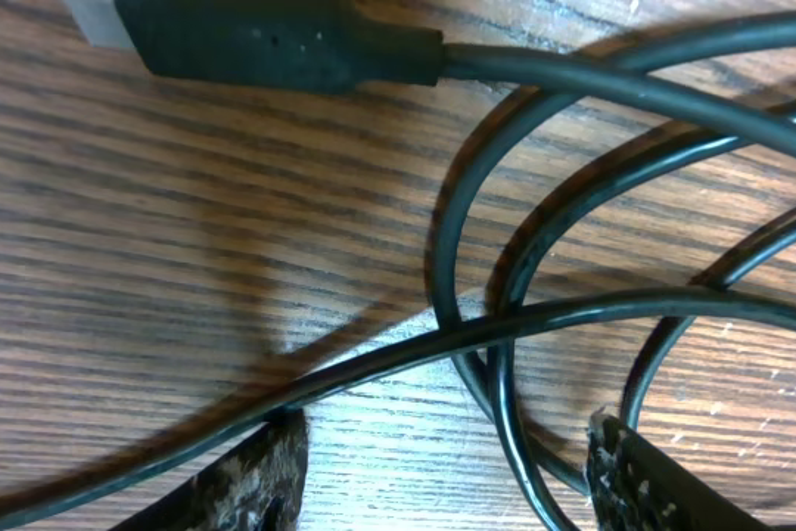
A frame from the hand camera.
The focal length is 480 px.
The TCP reaches the plug near (x=297, y=44) after a tool-frame translation of 1.8 centimetres to the left, 7.1 centimetres up and 0.7 centimetres back.
